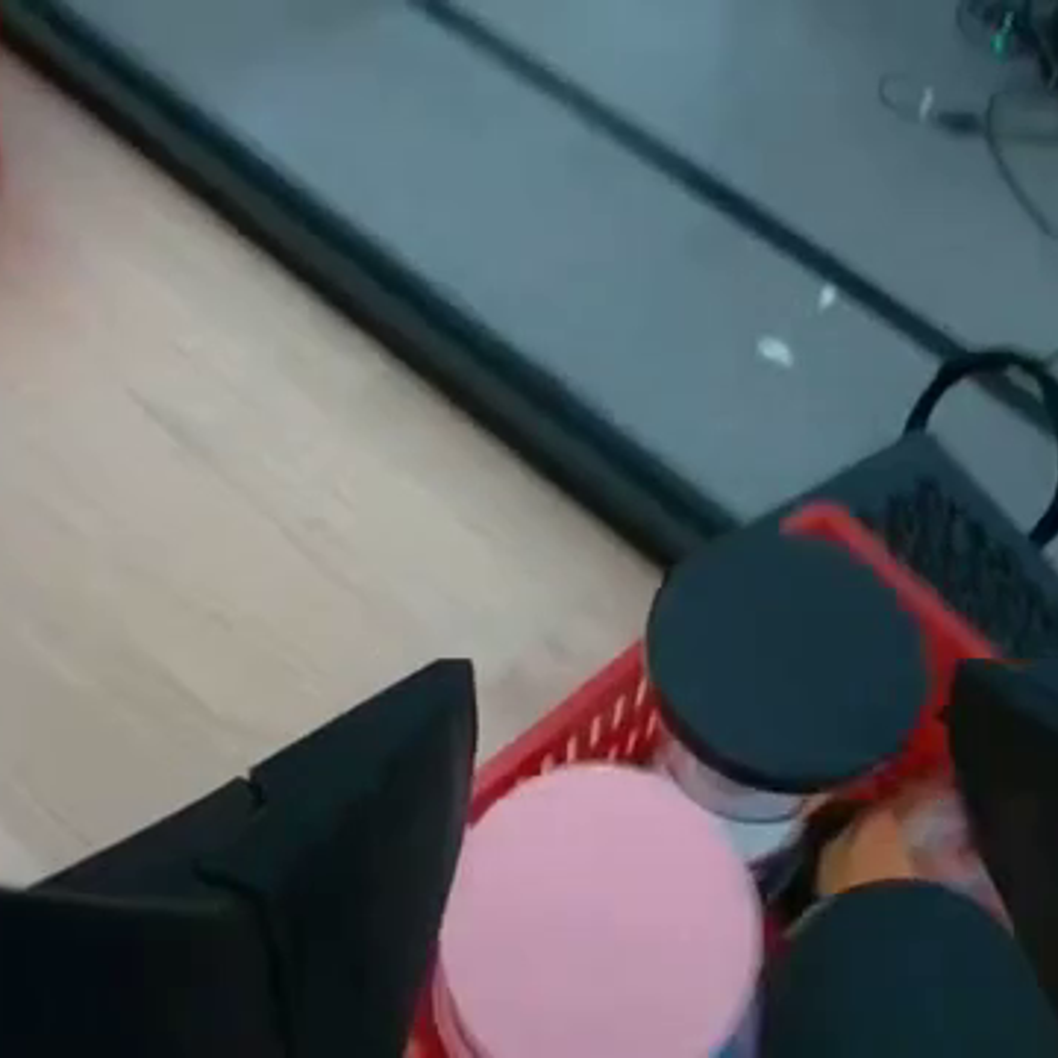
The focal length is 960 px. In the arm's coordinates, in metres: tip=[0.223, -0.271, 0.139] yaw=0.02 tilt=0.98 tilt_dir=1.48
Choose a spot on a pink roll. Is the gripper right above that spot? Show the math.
Pink roll: pixel (592, 909)
Going straight down, the gripper lands at: (648, 808)
Offset right in the image ≈ -0.008 m
Offset up in the image ≈ -0.014 m
Image right, in the arm's axes = (cos(yaw), sin(yaw)) = (cos(0.02), sin(0.02)) = (1.000, 0.020)
Image up, in the arm's axes = (-sin(yaw), cos(yaw)) = (-0.020, 1.000)
Move = offset right · image right + offset up · image up = -0.008 · (1.000, 0.020) + (-0.014) · (-0.020, 1.000) = (-0.008, -0.014) m
New position = tip + move = (0.223, -0.271) + (-0.008, -0.014) = (0.215, -0.285) m
Length of the move = √((-0.008)² + (-0.014)²) = 0.016 m
Lined up (within 0.02 m)? 0.016 < 0.02, so yes
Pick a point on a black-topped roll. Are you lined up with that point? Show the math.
Black-topped roll: pixel (792, 665)
Going straight down, the gripper lands at: (648, 808)
Offset right in the image ≈ 0.023 m
Offset up in the image ≈ 0.025 m
Image right, in the arm's axes = (cos(yaw), sin(yaw)) = (cos(0.02), sin(0.02)) = (1.000, 0.020)
Image up, in the arm's axes = (-sin(yaw), cos(yaw)) = (-0.020, 1.000)
Move = offset right · image right + offset up · image up = 0.023 · (1.000, 0.020) + 0.025 · (-0.020, 1.000) = (0.022, 0.025) m
New position = tip + move = (0.223, -0.271) + (0.022, 0.025) = (0.245, -0.246) m
Length of the move = √(0.022² + 0.025²) = 0.033 m
Lined up (within 0.02 m)? 0.033 ≥ 0.02, so no
